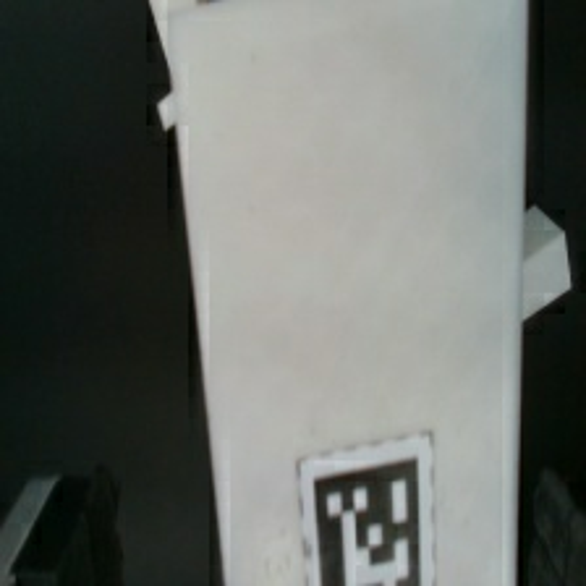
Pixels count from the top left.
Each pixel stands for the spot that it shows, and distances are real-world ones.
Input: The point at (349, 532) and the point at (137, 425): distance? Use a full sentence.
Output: The straight-line distance between the point at (349, 532) and the point at (137, 425) is 0.22 m.
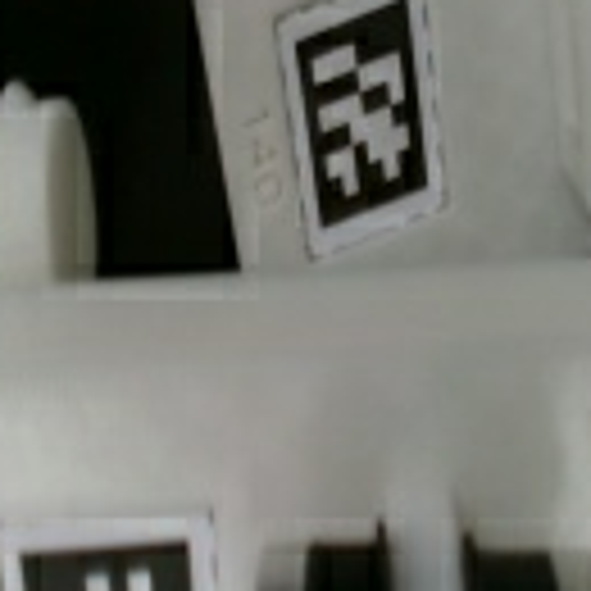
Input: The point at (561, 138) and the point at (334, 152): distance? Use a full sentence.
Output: The straight-line distance between the point at (561, 138) and the point at (334, 152) is 0.04 m.
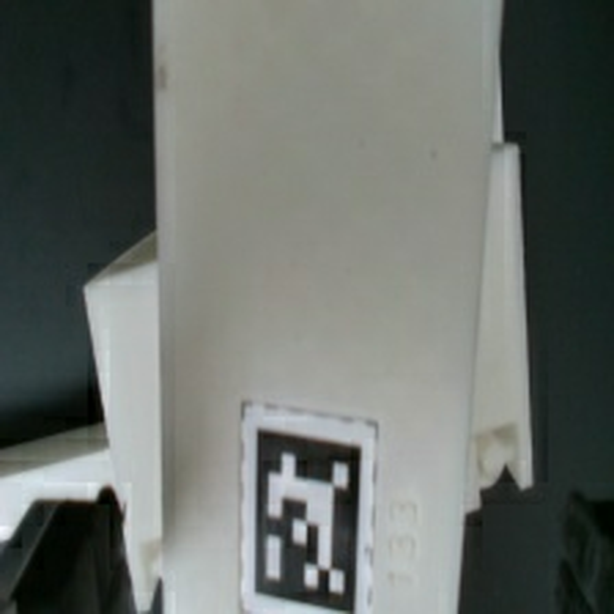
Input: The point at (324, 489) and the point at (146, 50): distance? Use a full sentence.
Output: The straight-line distance between the point at (324, 489) and the point at (146, 50) is 0.20 m.
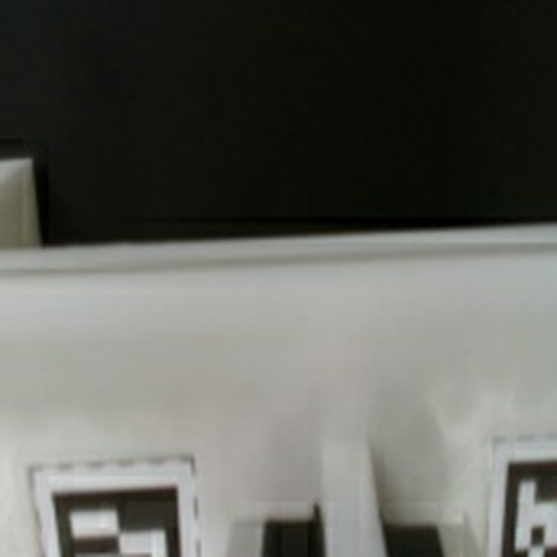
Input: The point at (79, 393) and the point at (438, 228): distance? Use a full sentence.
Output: The straight-line distance between the point at (79, 393) and the point at (438, 228) is 0.10 m.
